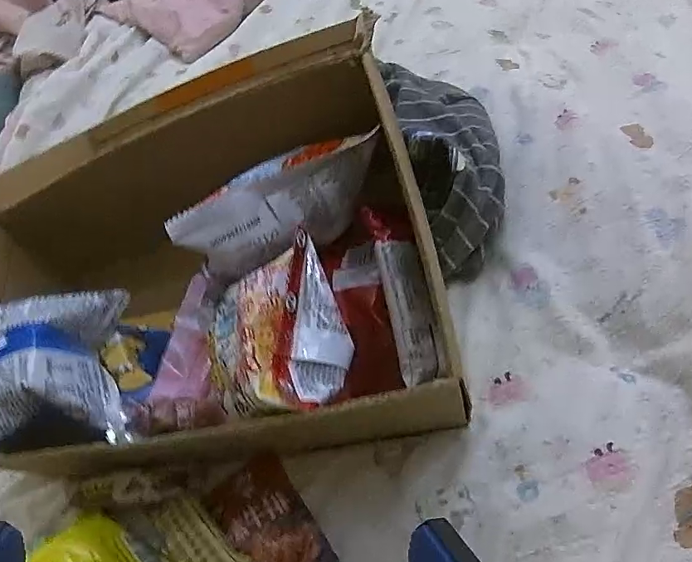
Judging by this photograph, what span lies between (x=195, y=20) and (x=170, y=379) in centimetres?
72.8

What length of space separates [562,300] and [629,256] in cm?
5.2

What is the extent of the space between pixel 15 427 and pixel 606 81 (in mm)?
483

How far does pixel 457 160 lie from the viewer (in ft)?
0.947

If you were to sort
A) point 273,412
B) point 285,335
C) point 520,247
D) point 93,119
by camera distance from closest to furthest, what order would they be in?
point 273,412 < point 285,335 < point 520,247 < point 93,119

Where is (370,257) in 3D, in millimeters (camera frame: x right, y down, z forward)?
(14, -13, 282)

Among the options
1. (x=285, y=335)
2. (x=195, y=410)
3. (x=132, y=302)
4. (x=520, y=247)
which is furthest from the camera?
(x=132, y=302)

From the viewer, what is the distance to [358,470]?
24.4cm

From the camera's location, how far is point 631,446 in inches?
7.98

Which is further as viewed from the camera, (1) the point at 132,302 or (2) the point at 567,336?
(1) the point at 132,302

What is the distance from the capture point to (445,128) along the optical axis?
330 millimetres

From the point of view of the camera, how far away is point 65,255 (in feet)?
1.183

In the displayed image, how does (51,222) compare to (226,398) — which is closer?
(226,398)

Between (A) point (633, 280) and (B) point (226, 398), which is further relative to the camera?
(A) point (633, 280)

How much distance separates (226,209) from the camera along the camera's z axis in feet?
0.805

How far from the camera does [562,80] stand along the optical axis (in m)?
0.379

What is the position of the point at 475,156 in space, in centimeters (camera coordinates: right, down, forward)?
(8.2, -7.8, 30.5)

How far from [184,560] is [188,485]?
4.6cm

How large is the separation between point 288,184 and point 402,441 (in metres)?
0.139

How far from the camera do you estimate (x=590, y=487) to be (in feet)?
0.645

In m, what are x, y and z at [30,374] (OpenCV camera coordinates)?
(-0.164, 0.045, 0.227)

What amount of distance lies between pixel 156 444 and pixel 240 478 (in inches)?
3.01

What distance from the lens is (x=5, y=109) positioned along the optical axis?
2.282 ft
